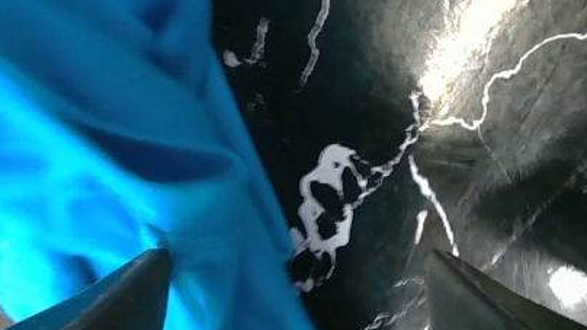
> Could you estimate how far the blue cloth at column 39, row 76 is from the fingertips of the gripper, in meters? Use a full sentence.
The blue cloth is located 0.080 m from the end effector's fingertips.
